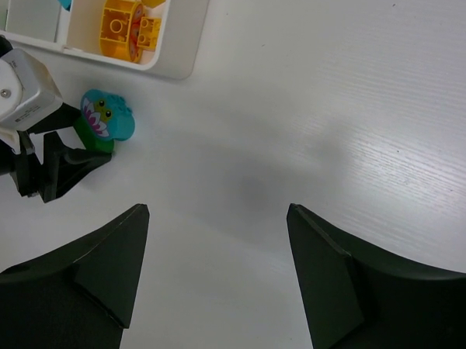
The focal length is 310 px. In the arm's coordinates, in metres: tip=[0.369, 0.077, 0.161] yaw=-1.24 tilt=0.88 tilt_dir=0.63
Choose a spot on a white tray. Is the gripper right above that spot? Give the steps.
White tray: pixel (32, 19)
Going straight down, the gripper lands at: (277, 183)
Gap right in the picture ≈ -0.275 m
Gap up in the picture ≈ 0.190 m
Picture right, in the arm's axes = (cos(yaw), sin(yaw)) = (cos(-1.24), sin(-1.24)) = (0.325, -0.946)
Picture up, in the arm's axes = (-sin(yaw), cos(yaw)) = (0.946, 0.325)
Move = gap right * picture right + gap up * picture up = -0.275 * (0.325, -0.946) + 0.190 * (0.946, 0.325) = (0.090, 0.322) m
Goal = tip + move = (0.369, 0.077) + (0.090, 0.322) = (0.459, 0.399) m
Distance to move = sqrt(0.090^2 + 0.322^2) = 0.334 m
Lined up (within 0.02 m)? 0.334 >= 0.02, so no
